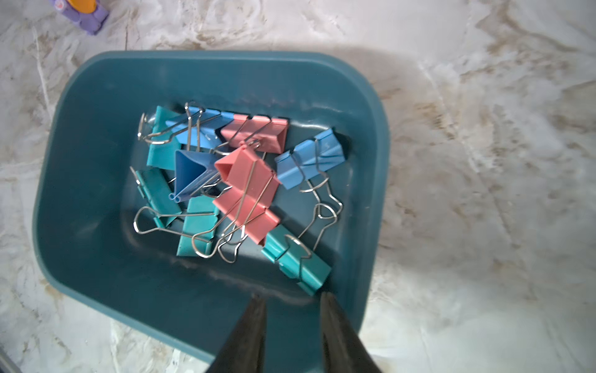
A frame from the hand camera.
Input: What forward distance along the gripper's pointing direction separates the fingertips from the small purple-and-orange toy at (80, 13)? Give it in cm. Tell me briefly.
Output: Roughly 22.5 cm ahead of the tips.
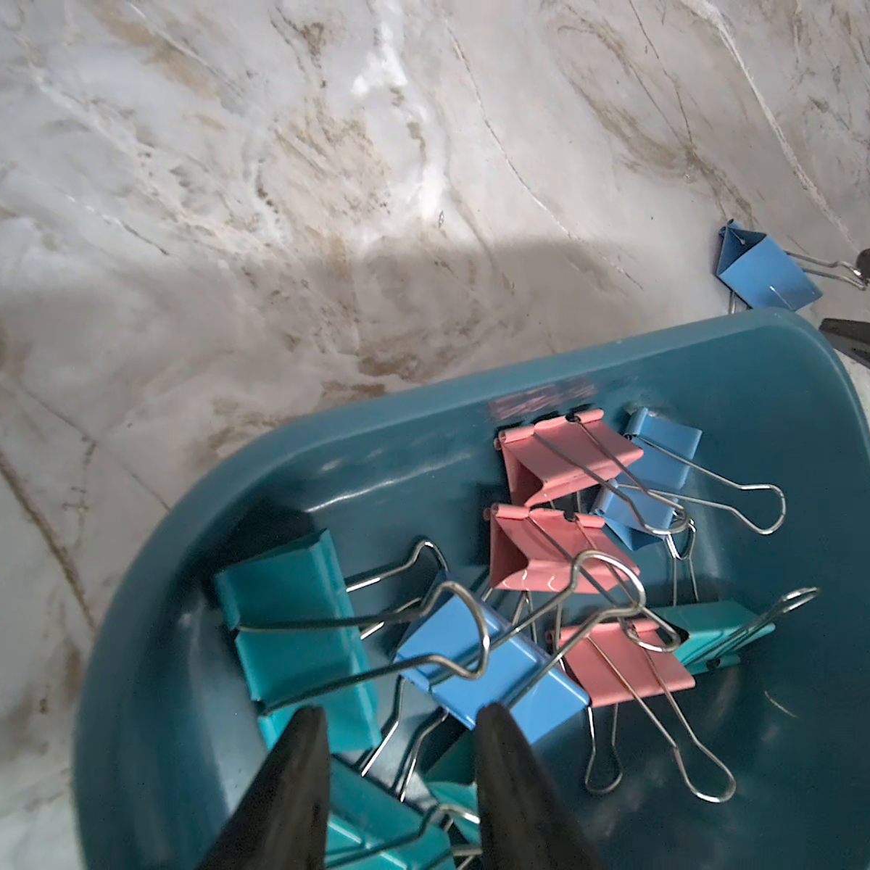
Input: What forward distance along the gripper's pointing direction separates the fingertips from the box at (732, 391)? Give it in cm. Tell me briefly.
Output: Roughly 11.2 cm ahead of the tips.
